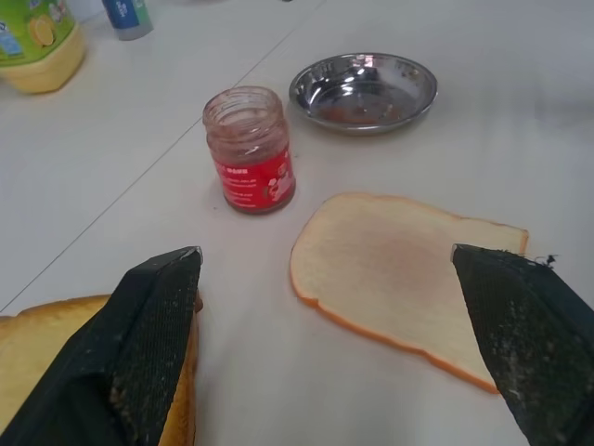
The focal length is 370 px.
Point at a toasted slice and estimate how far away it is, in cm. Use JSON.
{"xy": [369, 255], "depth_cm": 23.1}
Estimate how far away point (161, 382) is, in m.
0.07
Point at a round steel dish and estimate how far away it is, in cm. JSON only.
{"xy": [359, 93], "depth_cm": 37.7}
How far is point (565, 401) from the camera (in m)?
0.06
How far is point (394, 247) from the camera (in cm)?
23.4
